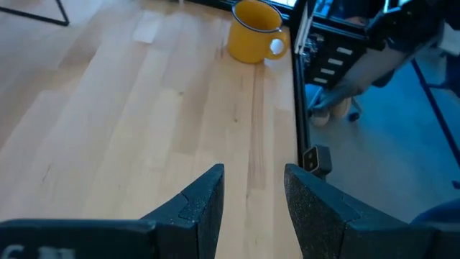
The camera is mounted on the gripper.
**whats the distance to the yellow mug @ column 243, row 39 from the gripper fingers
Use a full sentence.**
The gap from the gripper tips to the yellow mug @ column 243, row 39 is around 17.5 inches.

